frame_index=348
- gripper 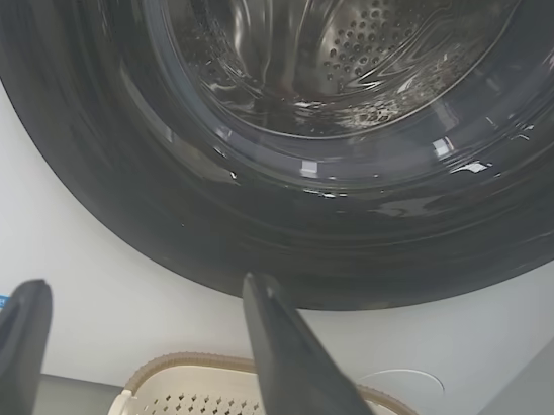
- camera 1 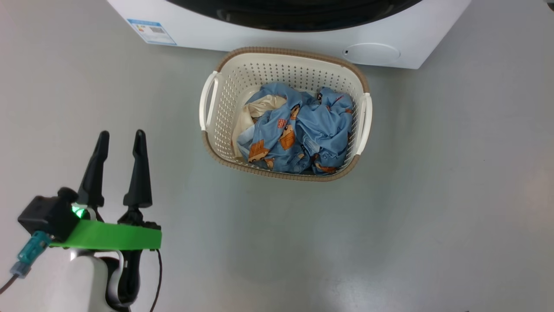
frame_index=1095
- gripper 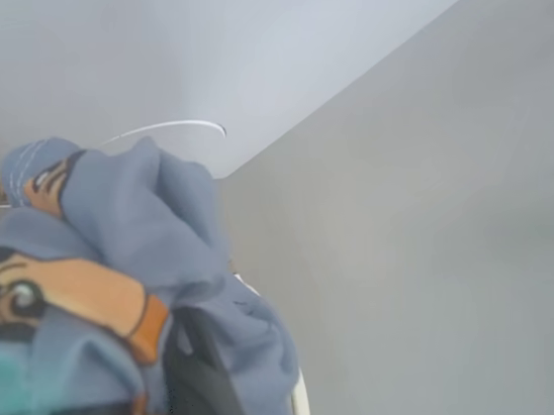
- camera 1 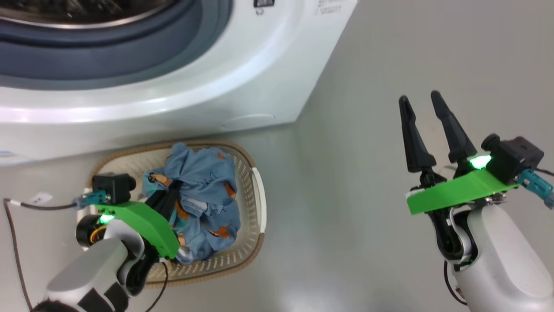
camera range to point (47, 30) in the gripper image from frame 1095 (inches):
6.9
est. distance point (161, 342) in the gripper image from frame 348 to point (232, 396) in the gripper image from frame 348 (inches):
3.5
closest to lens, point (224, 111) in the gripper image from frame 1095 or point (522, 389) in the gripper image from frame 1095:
point (224, 111) in the gripper image from frame 1095
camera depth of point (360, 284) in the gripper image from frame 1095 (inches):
21.2
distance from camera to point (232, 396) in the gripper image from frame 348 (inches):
18.9
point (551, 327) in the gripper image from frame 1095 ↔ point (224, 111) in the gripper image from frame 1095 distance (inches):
23.0
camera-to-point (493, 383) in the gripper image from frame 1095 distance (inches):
23.4
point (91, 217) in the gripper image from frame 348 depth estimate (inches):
15.6
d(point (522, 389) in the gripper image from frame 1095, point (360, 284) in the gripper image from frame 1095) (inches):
9.4
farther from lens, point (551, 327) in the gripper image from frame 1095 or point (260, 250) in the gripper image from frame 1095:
point (551, 327) in the gripper image from frame 1095
